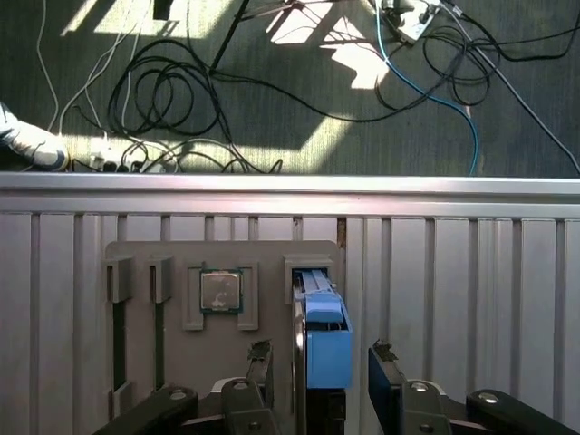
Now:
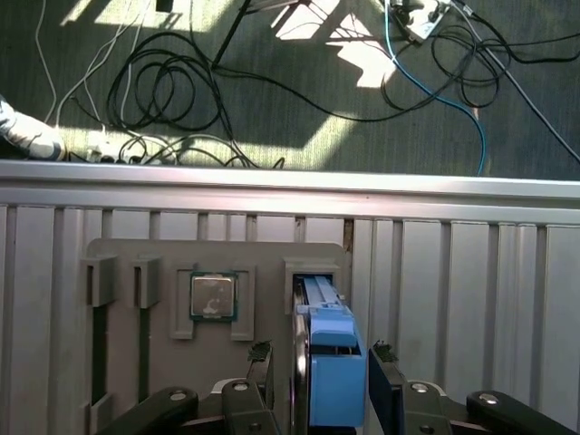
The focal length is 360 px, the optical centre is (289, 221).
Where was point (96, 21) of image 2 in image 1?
[95, 30]
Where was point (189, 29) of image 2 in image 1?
[186, 36]
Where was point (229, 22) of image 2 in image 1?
[225, 28]
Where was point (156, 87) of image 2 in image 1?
[155, 93]
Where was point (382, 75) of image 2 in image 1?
[376, 76]
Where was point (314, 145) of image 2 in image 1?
[310, 146]
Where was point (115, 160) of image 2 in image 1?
[118, 166]
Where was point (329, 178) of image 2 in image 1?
[323, 181]
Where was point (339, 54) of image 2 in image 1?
[333, 57]
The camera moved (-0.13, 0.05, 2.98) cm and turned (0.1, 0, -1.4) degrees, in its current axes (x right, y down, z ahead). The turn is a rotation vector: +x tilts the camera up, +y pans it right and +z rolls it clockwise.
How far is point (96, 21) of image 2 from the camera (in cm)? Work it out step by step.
Match in image 1: (95, 30)
Lens distortion: small
With the camera's turn undone = (95, 30) rotated by (-0.1, 0, 1.4) degrees = (100, 26)
Shift in y = 26 − 21 = 5 px, too small to triangulate
Depth by eye ≈ 113.6 cm
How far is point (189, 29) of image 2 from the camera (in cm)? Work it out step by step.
Match in image 1: (186, 36)
Lens distortion: small
With the camera's turn undone = (186, 36) rotated by (-0.1, 0, 1.4) degrees = (191, 34)
Shift in y = 34 − 29 = 5 px, too small to triangulate
Depth by eye ≈ 112.7 cm
